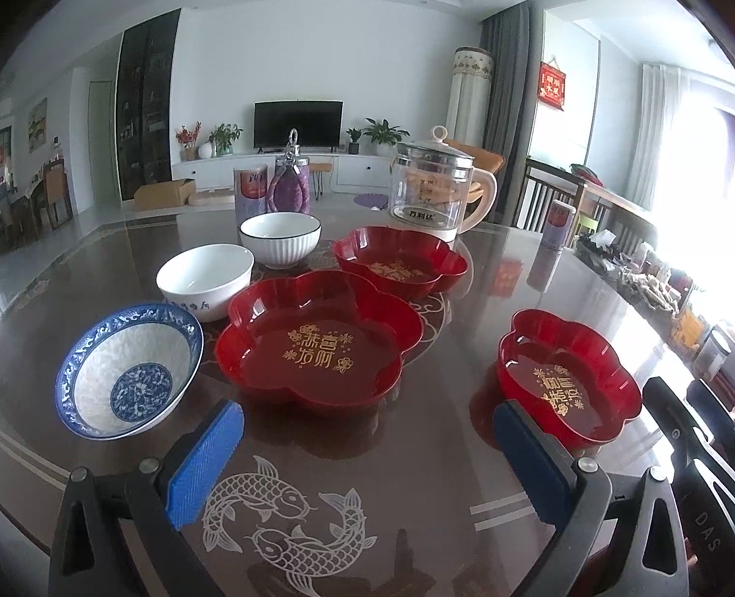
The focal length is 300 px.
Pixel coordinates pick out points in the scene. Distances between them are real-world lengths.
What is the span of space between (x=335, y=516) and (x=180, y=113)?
351.6cm

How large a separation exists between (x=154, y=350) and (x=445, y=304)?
34.3 centimetres

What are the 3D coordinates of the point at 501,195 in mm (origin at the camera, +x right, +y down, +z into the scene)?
(1218, -956, 2401)

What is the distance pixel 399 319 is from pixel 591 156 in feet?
10.356

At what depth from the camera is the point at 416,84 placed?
2.424 meters

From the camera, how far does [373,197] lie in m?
2.640

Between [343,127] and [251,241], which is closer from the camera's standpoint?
[251,241]

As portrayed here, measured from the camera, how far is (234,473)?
0.542ft

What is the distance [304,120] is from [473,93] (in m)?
1.645

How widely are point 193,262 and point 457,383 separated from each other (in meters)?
0.328

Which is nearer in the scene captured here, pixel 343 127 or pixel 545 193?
pixel 545 193

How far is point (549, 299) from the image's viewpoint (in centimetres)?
42.4

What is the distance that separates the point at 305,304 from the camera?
32.1 centimetres

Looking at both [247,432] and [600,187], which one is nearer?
[247,432]

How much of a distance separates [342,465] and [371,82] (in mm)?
3176

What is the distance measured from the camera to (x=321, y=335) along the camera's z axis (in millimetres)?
293

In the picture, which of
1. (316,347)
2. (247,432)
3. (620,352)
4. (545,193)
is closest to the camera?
(247,432)

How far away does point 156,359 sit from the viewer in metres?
0.227

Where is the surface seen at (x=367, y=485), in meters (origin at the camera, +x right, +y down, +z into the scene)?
(0.000, 0.127, 0.173)

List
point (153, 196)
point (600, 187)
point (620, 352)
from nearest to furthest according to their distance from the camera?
point (620, 352)
point (600, 187)
point (153, 196)

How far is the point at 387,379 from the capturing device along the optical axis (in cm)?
22.7

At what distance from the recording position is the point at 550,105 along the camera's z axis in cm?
178.2

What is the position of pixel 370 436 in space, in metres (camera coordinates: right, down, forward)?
(0.002, 0.105, 0.208)
